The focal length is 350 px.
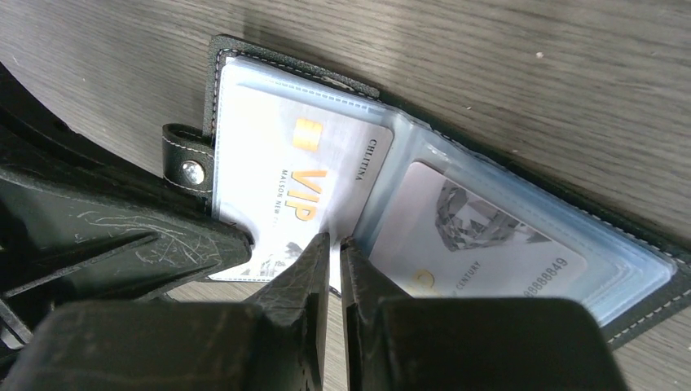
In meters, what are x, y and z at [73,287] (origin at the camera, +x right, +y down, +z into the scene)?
(-0.100, 0.033, 0.130)

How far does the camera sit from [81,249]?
0.410ft

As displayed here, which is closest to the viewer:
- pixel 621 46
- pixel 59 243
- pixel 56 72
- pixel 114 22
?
pixel 621 46

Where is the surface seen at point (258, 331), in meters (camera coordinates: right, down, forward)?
(-0.009, 0.015, 0.039)

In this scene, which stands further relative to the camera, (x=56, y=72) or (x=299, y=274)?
(x=56, y=72)

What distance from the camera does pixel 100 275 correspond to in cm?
13.1

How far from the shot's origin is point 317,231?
5.78 inches

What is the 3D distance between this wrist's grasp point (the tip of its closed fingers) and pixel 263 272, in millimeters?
39

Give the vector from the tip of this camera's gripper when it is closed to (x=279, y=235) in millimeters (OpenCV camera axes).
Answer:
(-23, -3, 0)

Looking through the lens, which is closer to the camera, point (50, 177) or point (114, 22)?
point (50, 177)

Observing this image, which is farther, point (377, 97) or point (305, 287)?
point (377, 97)

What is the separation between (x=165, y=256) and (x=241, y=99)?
0.07m

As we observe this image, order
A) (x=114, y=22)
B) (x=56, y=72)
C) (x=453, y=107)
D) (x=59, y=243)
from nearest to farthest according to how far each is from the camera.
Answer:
1. (x=453, y=107)
2. (x=59, y=243)
3. (x=114, y=22)
4. (x=56, y=72)

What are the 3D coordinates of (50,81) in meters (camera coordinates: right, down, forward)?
(-0.180, -0.073, 0.215)

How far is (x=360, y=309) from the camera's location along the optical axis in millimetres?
71

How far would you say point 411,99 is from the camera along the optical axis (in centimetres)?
10.7

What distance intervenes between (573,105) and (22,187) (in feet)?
0.52

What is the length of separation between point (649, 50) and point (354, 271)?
0.09m

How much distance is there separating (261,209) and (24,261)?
82 mm

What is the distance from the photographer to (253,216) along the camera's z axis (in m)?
0.14

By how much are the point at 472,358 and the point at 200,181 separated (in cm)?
12.5

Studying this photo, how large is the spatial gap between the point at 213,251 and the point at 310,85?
0.247 ft

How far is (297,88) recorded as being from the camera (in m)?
0.11

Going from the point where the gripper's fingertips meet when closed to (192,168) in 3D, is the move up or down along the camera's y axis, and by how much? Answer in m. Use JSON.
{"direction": "up", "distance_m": 0.030}

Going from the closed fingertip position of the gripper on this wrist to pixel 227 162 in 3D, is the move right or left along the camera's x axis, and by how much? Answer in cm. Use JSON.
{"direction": "left", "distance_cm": 3.8}

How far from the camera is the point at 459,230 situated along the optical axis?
116mm

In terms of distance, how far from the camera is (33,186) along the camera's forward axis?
105mm
